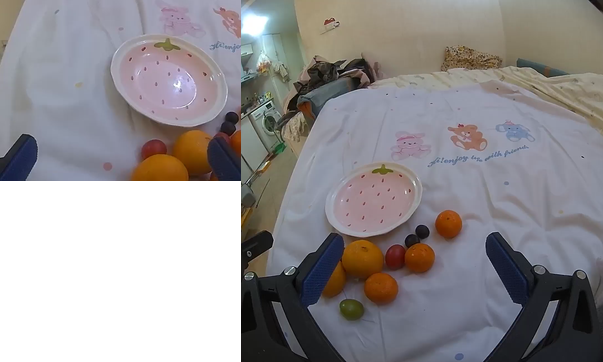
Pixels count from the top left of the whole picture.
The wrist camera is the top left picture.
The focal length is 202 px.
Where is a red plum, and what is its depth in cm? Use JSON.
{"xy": [154, 147], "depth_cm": 23.5}
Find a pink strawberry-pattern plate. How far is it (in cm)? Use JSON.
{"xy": [215, 82], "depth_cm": 32.8}
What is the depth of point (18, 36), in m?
0.36
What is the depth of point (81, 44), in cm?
35.1
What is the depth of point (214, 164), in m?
0.09
